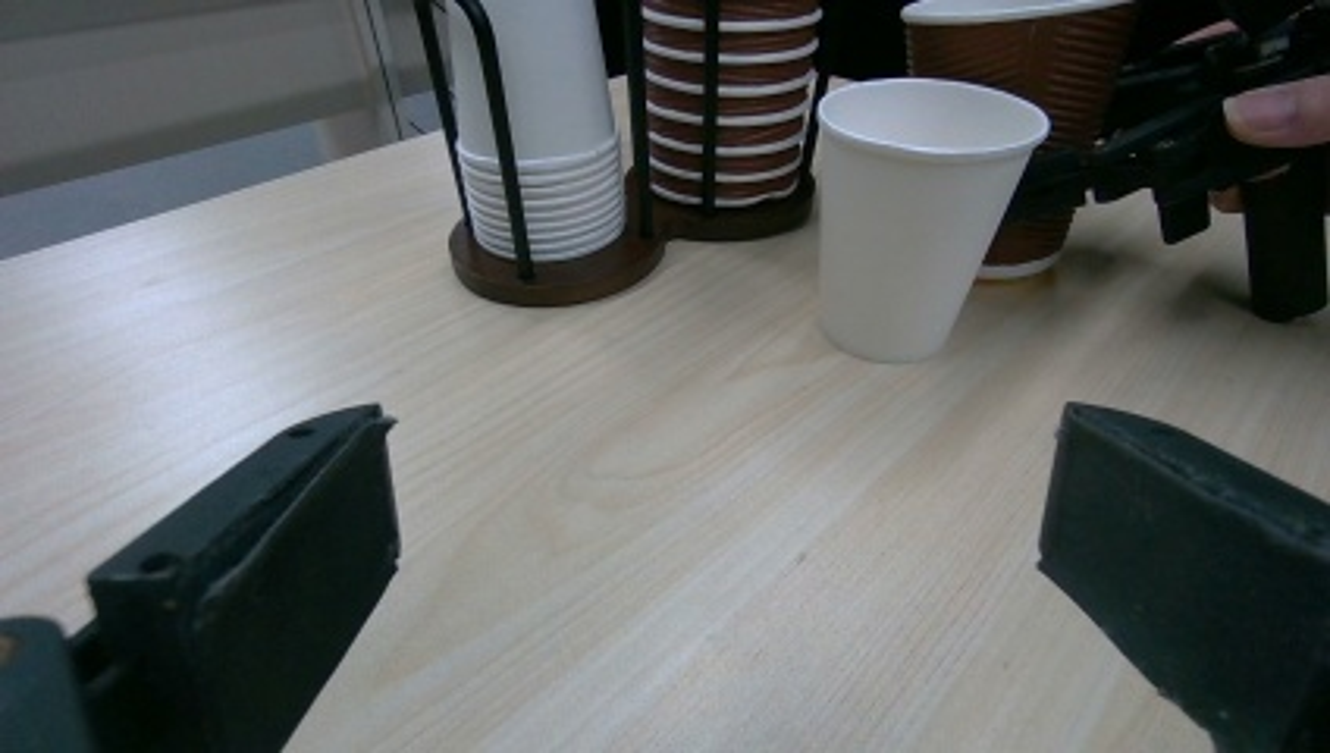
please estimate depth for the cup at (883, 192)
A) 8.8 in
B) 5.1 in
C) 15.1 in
A
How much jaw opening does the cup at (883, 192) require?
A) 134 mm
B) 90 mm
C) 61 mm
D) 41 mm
C
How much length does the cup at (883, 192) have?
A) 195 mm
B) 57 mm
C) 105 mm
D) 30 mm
C
